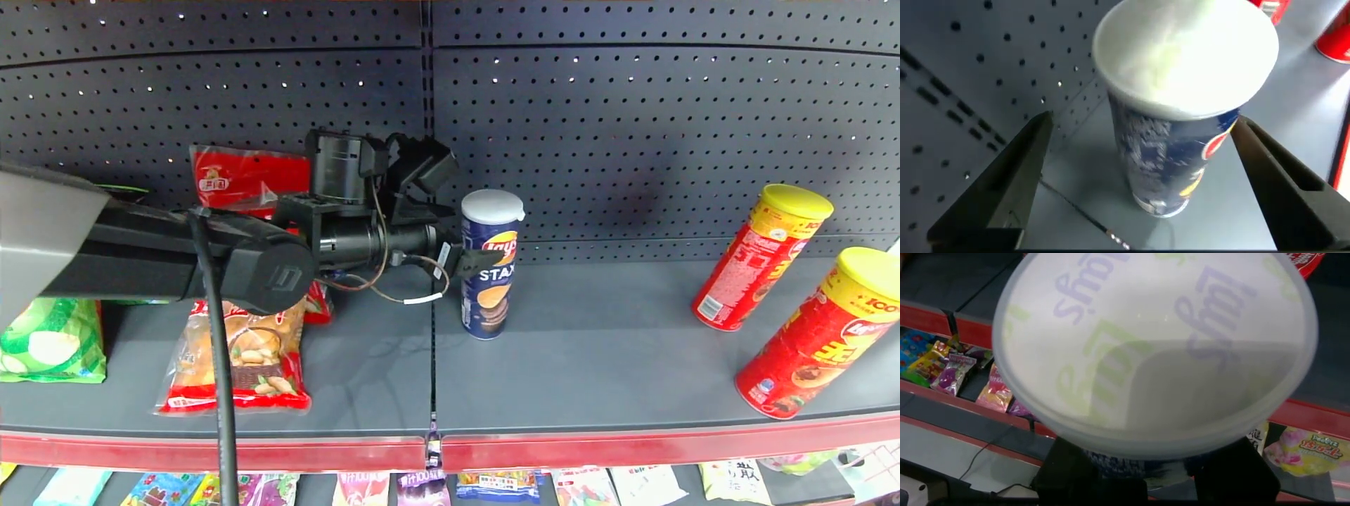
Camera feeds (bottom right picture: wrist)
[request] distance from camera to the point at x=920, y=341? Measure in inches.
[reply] 31.1 inches.
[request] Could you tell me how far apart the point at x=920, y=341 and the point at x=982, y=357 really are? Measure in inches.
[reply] 8.3 inches.
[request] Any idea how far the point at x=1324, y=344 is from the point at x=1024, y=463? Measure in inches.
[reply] 42.6 inches.
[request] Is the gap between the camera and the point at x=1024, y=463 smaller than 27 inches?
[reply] No.
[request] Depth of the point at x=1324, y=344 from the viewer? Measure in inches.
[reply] 13.8 inches.
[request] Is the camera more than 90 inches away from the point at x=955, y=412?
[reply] No.
